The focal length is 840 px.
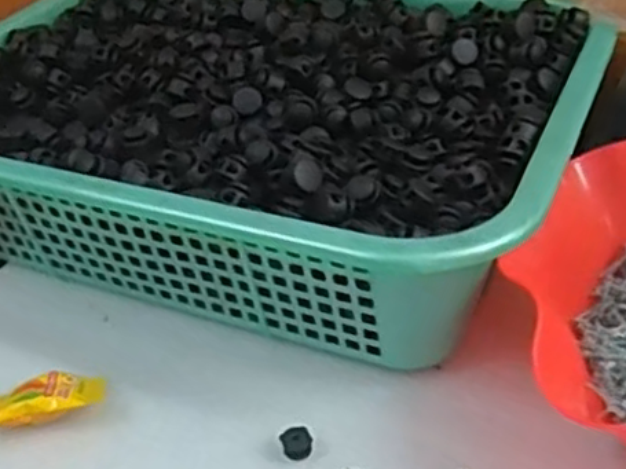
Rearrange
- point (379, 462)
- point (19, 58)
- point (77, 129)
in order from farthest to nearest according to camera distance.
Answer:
point (19, 58) > point (77, 129) > point (379, 462)

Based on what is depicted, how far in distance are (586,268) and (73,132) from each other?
296 mm

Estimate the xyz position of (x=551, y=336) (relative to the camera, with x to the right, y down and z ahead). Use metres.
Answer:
(0.106, 0.046, 0.384)

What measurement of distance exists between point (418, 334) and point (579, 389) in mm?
75

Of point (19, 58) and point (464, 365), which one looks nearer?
point (464, 365)

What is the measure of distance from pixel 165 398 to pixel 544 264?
0.198 m

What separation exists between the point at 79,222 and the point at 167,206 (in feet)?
0.240

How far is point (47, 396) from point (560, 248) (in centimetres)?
26.4

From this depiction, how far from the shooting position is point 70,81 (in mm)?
531

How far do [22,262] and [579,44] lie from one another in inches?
13.78

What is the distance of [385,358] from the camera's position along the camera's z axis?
1.334 ft

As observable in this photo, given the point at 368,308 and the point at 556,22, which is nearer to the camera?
the point at 368,308

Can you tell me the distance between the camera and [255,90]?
1.599 ft

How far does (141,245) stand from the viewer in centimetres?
42.1

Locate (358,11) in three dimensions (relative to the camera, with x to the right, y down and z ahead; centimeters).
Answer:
(3.0, -15.0, 56.4)

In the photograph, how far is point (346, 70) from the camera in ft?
1.635

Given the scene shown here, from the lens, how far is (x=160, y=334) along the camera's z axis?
1.463 ft

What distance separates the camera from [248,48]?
0.537 meters

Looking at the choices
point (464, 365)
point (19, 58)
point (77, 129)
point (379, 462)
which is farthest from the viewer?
point (19, 58)

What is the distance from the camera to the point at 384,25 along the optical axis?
1.744 ft

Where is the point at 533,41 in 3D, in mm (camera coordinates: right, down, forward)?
(127, -112, 490)

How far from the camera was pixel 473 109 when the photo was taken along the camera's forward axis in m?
0.457

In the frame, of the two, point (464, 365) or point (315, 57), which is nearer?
point (464, 365)
